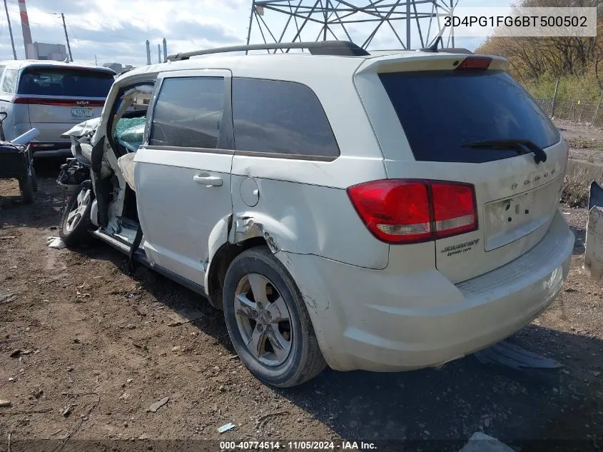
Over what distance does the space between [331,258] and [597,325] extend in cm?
244

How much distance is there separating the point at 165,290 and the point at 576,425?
3227 millimetres

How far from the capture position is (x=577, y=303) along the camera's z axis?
391 cm

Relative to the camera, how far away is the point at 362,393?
2.85m

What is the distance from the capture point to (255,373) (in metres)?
3.00

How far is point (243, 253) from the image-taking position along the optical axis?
2.85 meters

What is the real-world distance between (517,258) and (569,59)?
33.1m

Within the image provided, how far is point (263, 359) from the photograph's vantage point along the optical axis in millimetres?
2967

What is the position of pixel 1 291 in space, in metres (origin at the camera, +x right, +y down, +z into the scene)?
(-2.63, 0.58, 4.34)

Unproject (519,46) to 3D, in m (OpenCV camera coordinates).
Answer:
(14.25, -11.74, 32.28)

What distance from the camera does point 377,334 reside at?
2268 mm

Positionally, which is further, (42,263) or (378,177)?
(42,263)

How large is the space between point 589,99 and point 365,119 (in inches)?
786

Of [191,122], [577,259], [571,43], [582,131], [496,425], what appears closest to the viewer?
[496,425]

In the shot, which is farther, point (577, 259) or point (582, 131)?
point (582, 131)

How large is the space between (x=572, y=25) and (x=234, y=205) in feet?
95.9

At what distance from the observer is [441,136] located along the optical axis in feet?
7.65

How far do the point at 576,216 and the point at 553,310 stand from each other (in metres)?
2.64

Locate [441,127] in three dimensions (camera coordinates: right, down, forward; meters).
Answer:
(0.67, -0.47, 2.36)

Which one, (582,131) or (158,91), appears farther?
(582,131)

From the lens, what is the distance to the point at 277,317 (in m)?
2.76

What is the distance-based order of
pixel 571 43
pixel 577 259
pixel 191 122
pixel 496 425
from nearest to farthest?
1. pixel 496 425
2. pixel 191 122
3. pixel 577 259
4. pixel 571 43

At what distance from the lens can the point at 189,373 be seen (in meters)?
3.12
